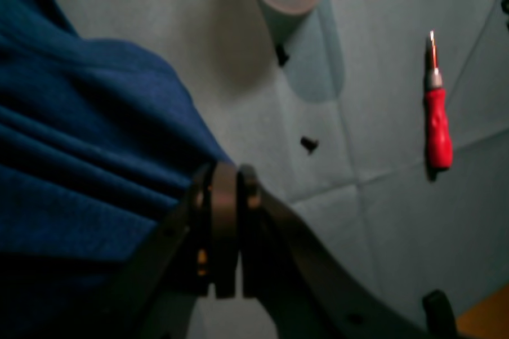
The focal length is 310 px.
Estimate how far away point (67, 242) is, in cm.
16.6
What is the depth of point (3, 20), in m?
0.169
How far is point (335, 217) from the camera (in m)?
0.268
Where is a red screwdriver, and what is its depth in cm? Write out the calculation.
Pixel: (438, 127)
Edges: (435, 45), (440, 170)
Size in the image = √((440 - 435)² + (170 - 45)²) = 125 px
Actual size ≈ 13.4 cm
Distance = focal length × actual size / size in the image = 310 × 13.4 / 125 = 33.2 cm
